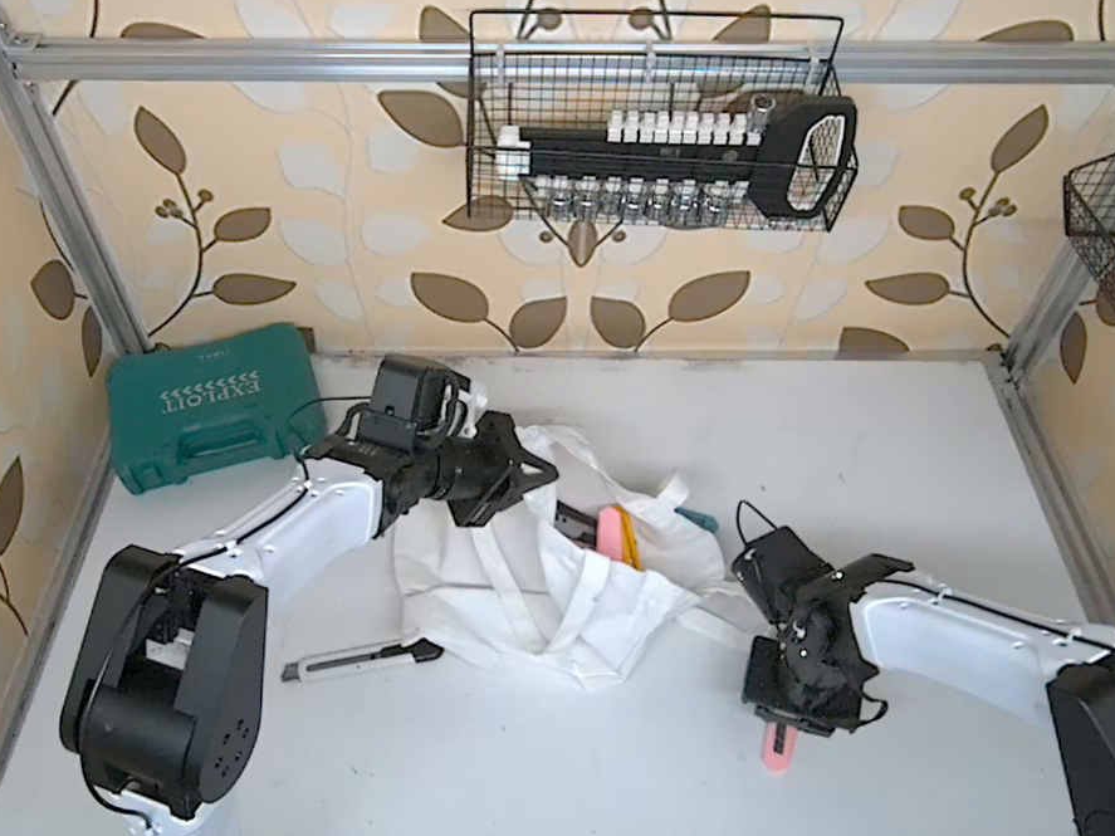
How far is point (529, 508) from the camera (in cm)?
86.9
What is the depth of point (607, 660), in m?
0.925
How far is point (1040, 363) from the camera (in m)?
1.237
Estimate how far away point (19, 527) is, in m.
1.002
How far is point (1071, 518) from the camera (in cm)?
110.8
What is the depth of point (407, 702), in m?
0.937
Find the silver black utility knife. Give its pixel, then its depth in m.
(375, 653), 0.955 m
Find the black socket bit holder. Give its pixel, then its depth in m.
(627, 169), 0.870 m
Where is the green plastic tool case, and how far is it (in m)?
(249, 396), 1.122 m
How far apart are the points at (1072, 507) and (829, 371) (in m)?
0.333
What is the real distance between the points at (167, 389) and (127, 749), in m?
0.683
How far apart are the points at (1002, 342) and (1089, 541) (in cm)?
30.2
